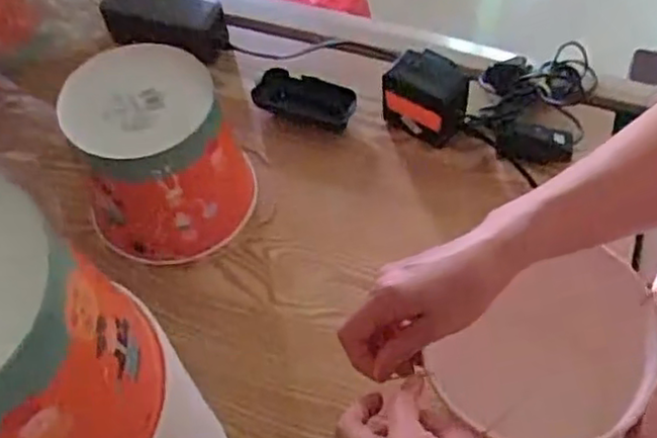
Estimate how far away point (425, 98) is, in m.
0.671
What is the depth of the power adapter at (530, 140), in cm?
69.1
